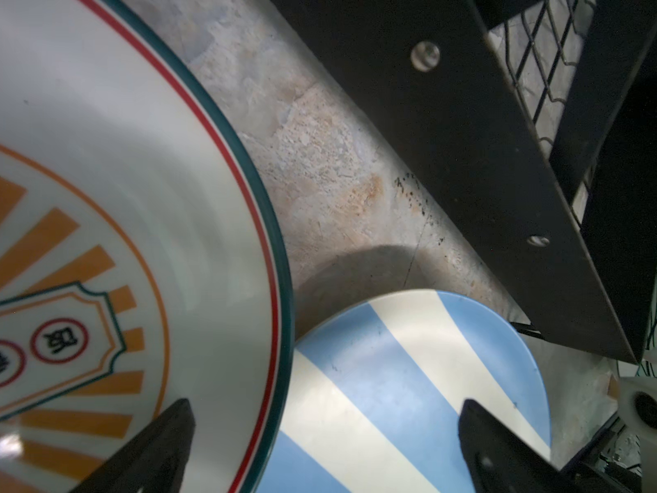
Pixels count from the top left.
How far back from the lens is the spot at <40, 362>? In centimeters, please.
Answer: 7.9 cm.
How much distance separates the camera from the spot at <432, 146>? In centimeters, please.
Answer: 11.9 cm.
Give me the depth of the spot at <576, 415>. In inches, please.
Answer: 14.2 in.
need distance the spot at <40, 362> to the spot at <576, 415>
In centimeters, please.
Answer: 52.6 cm.
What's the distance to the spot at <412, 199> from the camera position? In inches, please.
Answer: 6.7 in.
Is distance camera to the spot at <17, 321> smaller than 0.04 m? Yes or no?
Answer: No.
